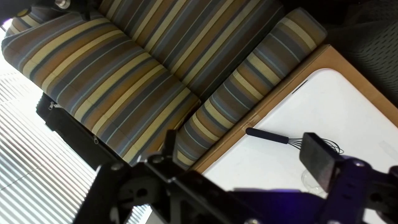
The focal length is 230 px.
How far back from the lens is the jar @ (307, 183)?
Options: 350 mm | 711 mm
711 mm
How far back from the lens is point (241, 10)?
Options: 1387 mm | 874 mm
874 mm
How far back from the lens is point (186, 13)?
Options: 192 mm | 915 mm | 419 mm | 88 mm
915 mm
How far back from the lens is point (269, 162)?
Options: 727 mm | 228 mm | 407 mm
727 mm
